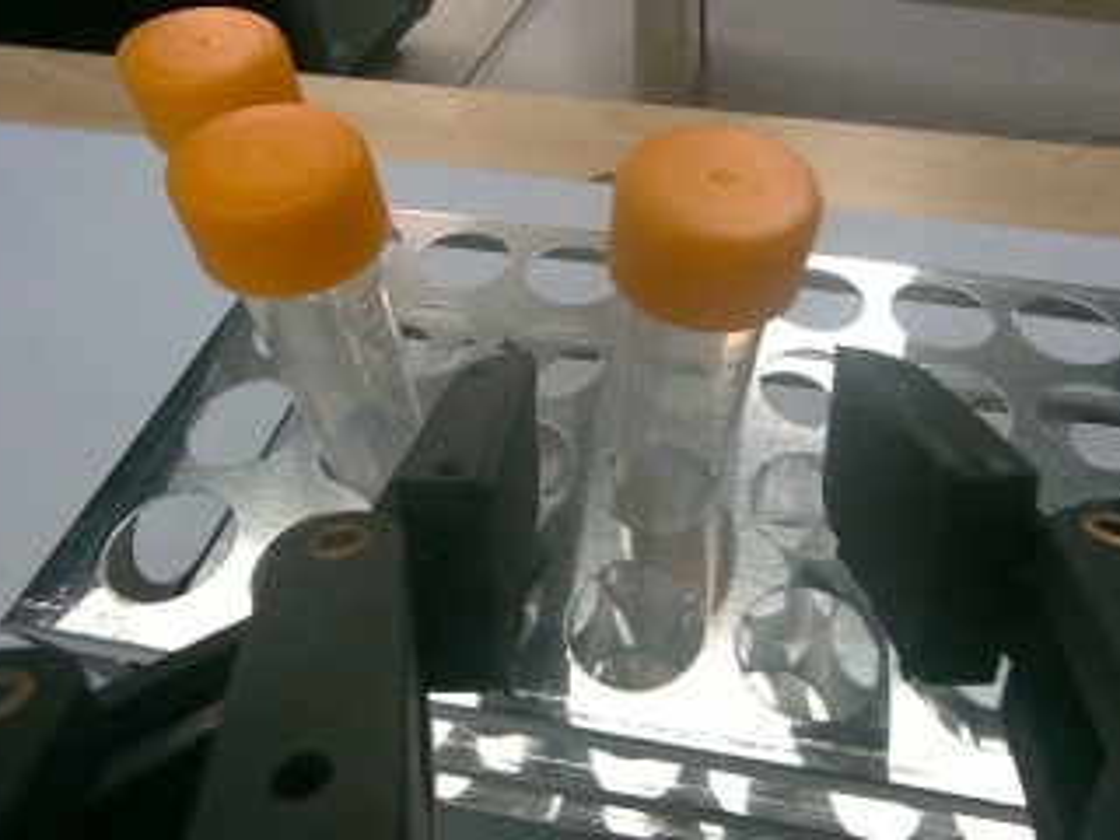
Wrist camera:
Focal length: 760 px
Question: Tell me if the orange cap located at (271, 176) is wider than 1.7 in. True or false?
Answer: false

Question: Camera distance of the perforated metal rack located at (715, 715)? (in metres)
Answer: 0.092 m

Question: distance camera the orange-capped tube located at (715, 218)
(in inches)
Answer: 2.8 in

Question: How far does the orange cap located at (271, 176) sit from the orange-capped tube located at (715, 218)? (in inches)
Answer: 1.8 in

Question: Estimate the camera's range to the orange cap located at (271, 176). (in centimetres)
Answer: 7.7 cm

